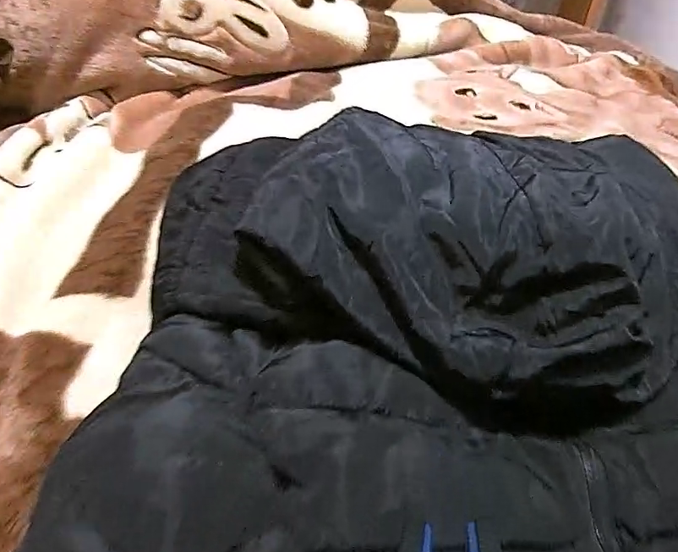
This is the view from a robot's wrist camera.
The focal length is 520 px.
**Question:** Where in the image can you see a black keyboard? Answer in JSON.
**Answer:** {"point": null}

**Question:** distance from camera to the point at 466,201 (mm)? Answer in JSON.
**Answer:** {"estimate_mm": 290}

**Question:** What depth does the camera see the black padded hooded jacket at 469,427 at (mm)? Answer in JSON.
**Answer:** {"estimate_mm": 239}

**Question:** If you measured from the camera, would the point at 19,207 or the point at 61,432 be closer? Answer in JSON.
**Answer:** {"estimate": "point at 61,432"}

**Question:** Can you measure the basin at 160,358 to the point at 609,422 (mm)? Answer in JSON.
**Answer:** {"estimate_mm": null}

